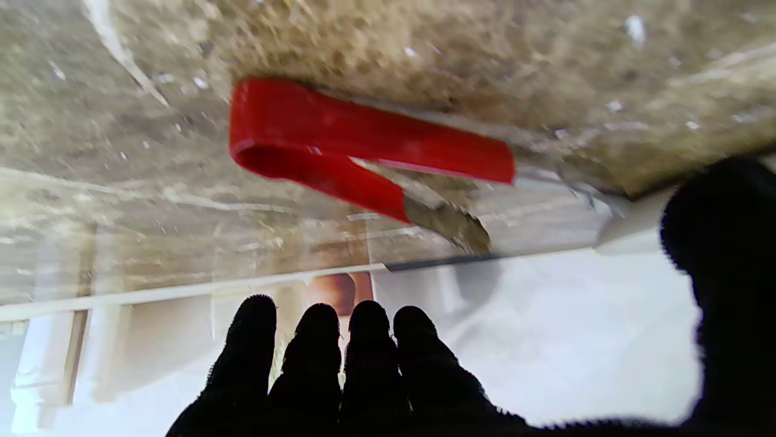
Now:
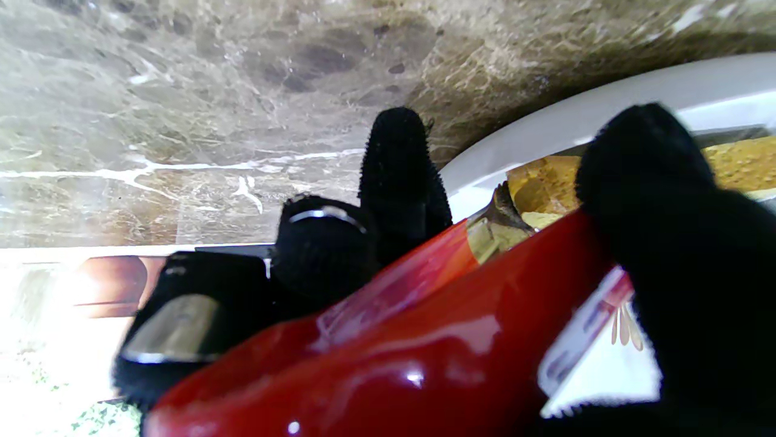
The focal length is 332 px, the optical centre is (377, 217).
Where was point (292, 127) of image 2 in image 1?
[537, 200]
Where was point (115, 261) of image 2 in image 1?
[332, 277]
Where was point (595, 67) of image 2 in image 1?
[761, 145]
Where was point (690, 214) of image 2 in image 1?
on the gripper
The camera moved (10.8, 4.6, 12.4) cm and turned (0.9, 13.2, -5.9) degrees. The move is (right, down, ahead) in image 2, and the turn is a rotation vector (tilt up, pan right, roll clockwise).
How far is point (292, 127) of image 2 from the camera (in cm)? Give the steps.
Match in image 1: (537, 200)
Lens distortion: small
Corrected for the turn = (537, 200) rotated by (-0.9, -13.2, 5.9) degrees = (451, 218)
Disparity in x = 451 - 292 = 159 px
Pixels from centre = 451 - 377 = 74 px
Depth = (focal length · move right - pixels from centre · move ahead) / disparity = (332 · 10.8 - 74 · 12.4) / 159 = (3585.6 - 917.6) / 159 = 2668 / 159 = 16.8 cm
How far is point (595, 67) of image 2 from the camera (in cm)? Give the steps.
Match in image 1: (761, 145)
Lens distortion: too large to triangulate
Depth by eye ≈ 14.5 cm
